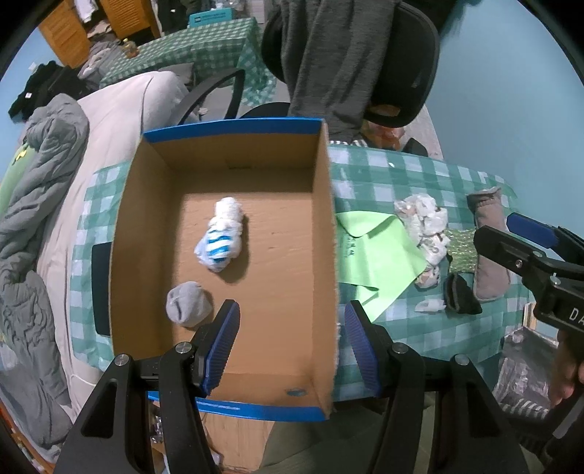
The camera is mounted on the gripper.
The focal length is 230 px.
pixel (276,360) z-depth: 10.6in
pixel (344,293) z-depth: 11.4in
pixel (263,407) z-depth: 6.8in
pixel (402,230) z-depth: 11.8in
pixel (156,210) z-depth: 10.6in
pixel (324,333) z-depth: 8.4in
